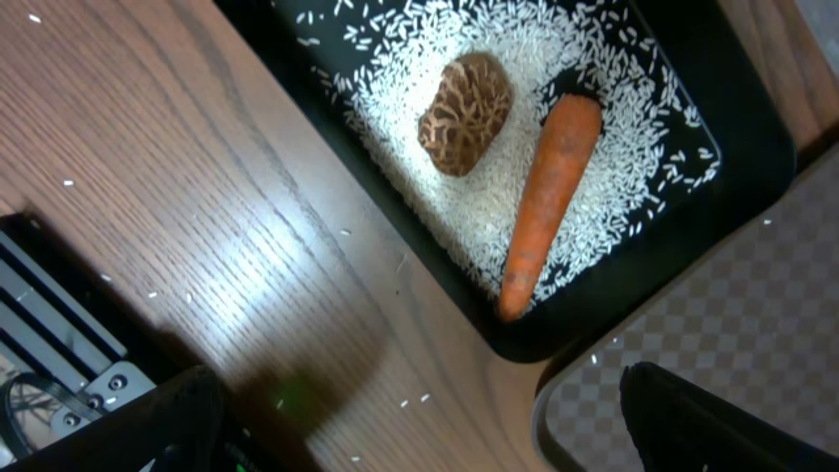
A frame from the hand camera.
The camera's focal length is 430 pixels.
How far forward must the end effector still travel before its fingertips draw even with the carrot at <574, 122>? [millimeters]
153 millimeters
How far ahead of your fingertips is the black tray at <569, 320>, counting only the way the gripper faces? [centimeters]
14 centimeters
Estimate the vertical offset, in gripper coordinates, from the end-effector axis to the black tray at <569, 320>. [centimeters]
down by 9 centimeters
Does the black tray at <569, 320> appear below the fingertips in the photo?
no
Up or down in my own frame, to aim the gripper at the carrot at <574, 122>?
up
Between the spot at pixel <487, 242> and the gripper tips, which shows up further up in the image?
the spot at pixel <487, 242>
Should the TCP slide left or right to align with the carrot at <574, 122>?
right
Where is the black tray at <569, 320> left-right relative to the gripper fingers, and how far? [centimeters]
right by 9 centimeters
